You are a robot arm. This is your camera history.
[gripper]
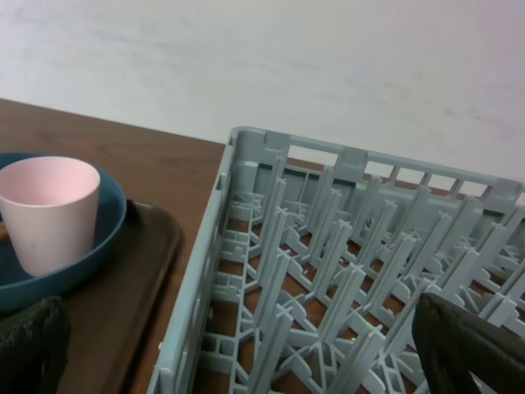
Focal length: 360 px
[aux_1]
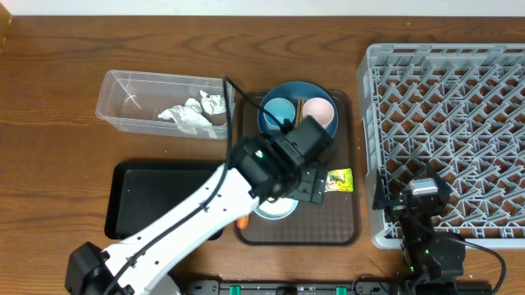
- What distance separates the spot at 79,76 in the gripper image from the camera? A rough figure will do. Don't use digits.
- Fifty-six centimetres.
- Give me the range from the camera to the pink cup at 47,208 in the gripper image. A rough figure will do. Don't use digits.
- Twenty-three centimetres.
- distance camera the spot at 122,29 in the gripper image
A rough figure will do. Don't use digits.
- Fifty-two centimetres.
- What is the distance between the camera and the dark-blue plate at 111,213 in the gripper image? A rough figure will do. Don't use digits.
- Thirty-two centimetres.
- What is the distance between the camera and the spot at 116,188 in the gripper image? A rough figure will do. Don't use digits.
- Thirty-three centimetres.
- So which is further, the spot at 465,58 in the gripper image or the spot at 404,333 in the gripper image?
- The spot at 465,58 in the gripper image.
